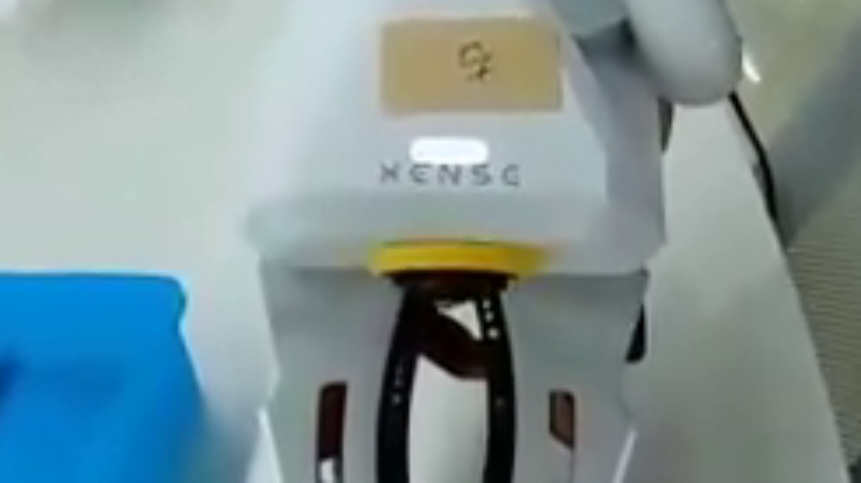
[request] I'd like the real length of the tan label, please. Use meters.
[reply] 0.024 m
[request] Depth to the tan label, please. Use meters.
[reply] 0.097 m
